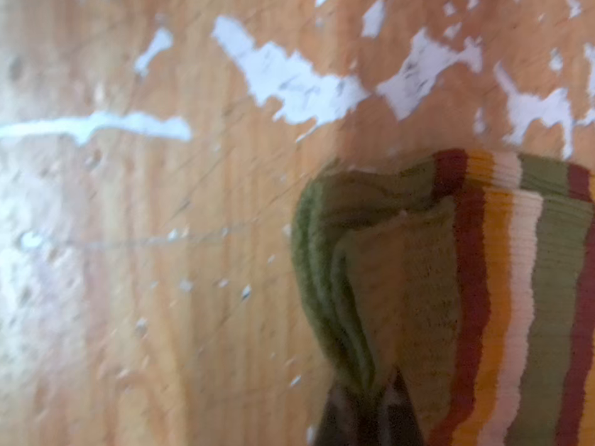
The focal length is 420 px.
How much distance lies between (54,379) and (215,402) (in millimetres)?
35

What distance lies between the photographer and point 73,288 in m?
0.104

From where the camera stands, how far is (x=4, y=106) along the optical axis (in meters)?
0.093

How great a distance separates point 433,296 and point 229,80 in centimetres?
7.4

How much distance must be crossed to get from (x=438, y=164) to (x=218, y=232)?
59 millimetres

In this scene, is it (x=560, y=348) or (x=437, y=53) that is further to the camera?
(x=560, y=348)

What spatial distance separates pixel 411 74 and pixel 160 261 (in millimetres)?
75

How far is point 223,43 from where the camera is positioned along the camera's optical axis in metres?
0.096

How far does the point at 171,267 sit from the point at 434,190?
0.067 metres

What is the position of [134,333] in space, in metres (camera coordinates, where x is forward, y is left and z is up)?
(0.109, 0.036, -0.022)

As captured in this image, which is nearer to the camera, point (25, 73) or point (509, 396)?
point (25, 73)

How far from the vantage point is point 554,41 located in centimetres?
10.8

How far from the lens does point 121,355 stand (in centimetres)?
10.9

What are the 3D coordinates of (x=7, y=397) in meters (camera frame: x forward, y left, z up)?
(0.108, 0.059, -0.033)

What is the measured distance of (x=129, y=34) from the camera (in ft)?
0.304

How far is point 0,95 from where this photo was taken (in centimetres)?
9.2

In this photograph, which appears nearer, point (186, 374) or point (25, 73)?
point (25, 73)

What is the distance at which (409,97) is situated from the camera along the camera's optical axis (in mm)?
105

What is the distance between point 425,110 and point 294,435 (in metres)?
0.088

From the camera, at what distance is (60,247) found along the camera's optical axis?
101 millimetres

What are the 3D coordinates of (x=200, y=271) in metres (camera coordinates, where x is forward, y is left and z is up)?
(0.108, 0.022, -0.010)
